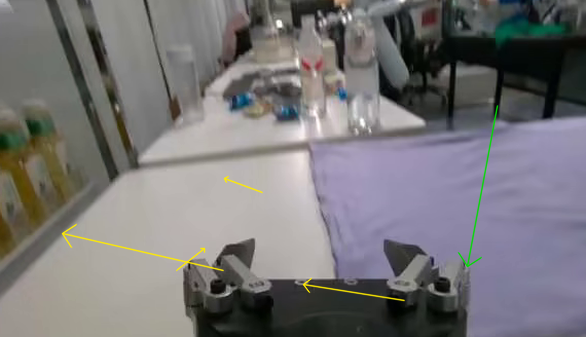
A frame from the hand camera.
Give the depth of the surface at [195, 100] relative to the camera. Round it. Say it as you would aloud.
Thirty-five inches
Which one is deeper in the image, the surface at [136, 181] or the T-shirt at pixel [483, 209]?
The surface at [136, 181]
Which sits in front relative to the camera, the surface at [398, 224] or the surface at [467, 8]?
The surface at [398, 224]
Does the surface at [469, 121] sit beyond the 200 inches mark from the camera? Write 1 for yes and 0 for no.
0
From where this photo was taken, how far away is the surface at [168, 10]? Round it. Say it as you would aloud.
One hundred twenty-four inches
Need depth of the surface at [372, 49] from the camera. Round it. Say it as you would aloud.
Twenty-six inches
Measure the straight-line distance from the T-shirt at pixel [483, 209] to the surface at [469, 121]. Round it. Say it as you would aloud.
One hundred twenty inches
